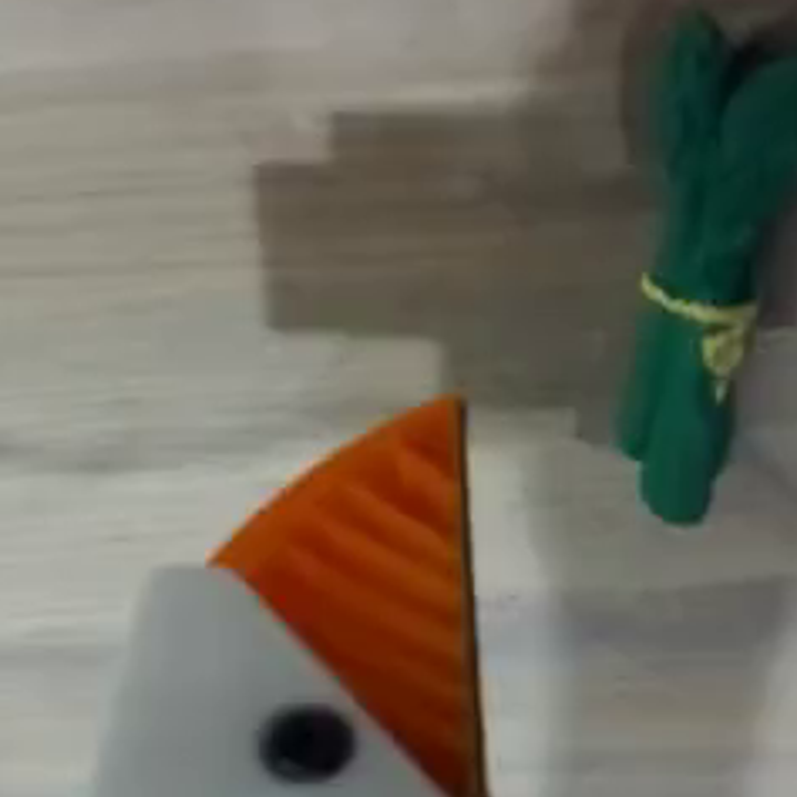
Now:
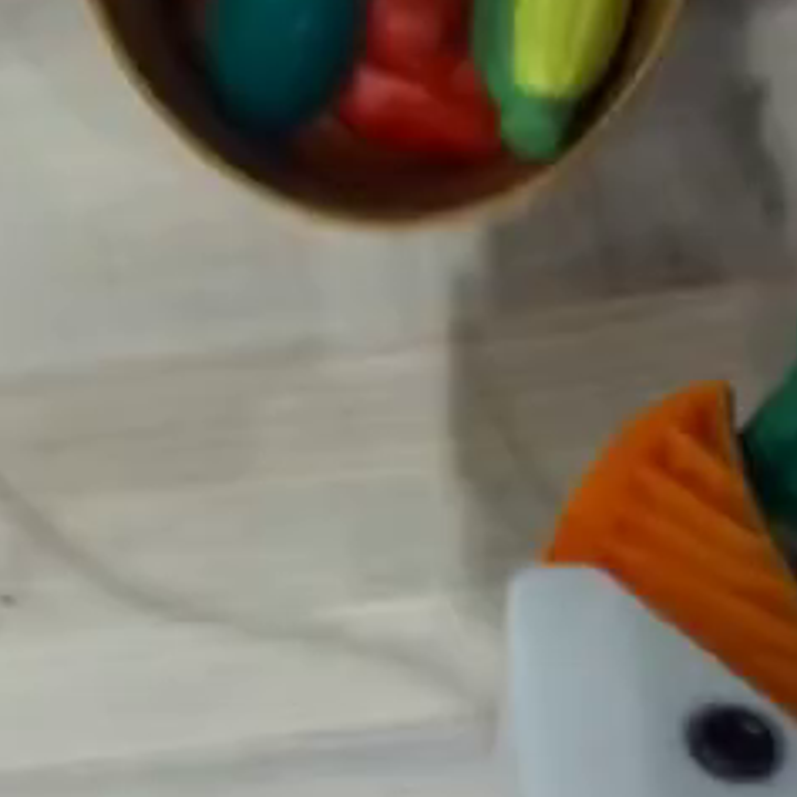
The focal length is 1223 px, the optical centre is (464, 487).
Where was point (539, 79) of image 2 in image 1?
out of view
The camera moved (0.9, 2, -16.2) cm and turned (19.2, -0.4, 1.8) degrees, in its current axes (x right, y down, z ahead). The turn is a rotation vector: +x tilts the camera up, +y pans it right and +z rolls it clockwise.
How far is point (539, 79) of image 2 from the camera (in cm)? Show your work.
Same point in image 1: out of view, so can't triangulate
Depth by eye ≈ 30.1 cm
